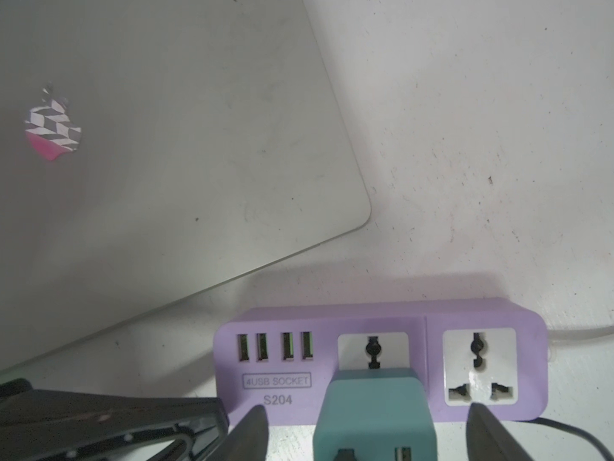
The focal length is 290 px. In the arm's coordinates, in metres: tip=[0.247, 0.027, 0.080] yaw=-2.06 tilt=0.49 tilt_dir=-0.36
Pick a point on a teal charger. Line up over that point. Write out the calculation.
Teal charger: pixel (373, 422)
Where the gripper would land: (344, 416)
Offset right in the image: about 0.010 m
Offset up in the image: about -0.002 m
Image right, in the arm's axes = (cos(yaw), sin(yaw)) = (cos(-2.06), sin(-2.06)) = (-0.470, -0.883)
Image up, in the arm's axes = (-sin(yaw), cos(yaw)) = (0.883, -0.470)
Move = offset right * image right + offset up * image up = 0.010 * (-0.470, -0.883) + (-0.002) * (0.883, -0.470) = (-0.006, -0.008) m
Target = tip + move = (0.247, 0.027) + (-0.006, -0.008) = (0.241, 0.019) m
Length of the move = sqrt((-0.006)^2 + (-0.008)^2) = 0.010 m
Lined up already (within 0.02 m)? 0.010 < 0.02, so yes
